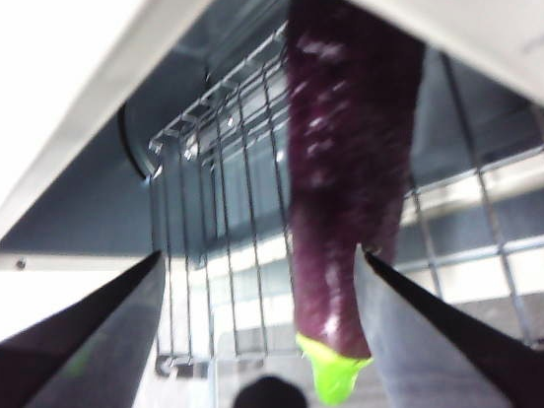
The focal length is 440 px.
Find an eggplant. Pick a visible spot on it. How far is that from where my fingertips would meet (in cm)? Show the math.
Where the fingertips would meet: at (263, 261), depth ≈ 13.4 cm
Eggplant: at (353, 64), depth ≈ 13.0 cm
Forward = object depth − fingertip depth = 13.0 − 13.4 = -0.4 cm
Right of the fingertips ≈ 2.6 cm
Down from the fingertips ≈ -5.9 cm
Straight-line distance = √(forward² + right² + down²) = √((-0.4)² + 2.6² + (-5.9)²) = 6.5 cm
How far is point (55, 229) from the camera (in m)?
0.280
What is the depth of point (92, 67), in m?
0.080
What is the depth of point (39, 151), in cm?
10.4
